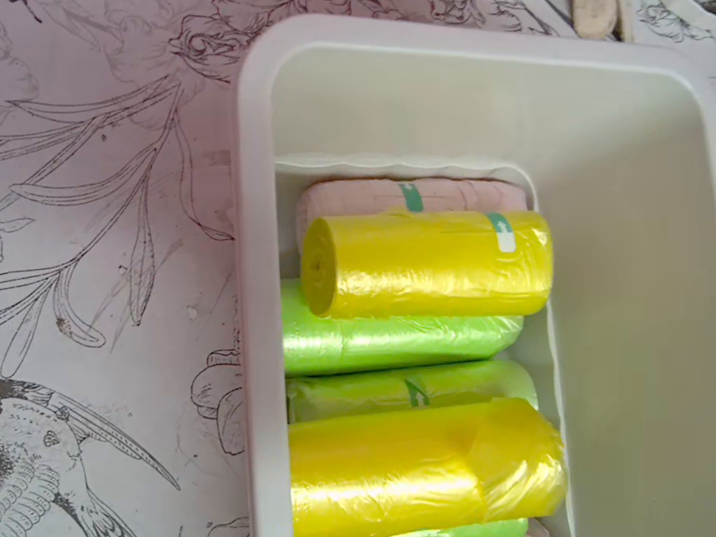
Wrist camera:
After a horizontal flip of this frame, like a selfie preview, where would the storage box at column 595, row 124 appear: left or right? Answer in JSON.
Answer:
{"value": "left"}
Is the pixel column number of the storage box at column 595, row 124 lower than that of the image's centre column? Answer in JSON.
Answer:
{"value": "no"}
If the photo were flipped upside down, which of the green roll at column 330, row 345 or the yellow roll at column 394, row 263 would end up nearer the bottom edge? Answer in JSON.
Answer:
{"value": "the yellow roll"}
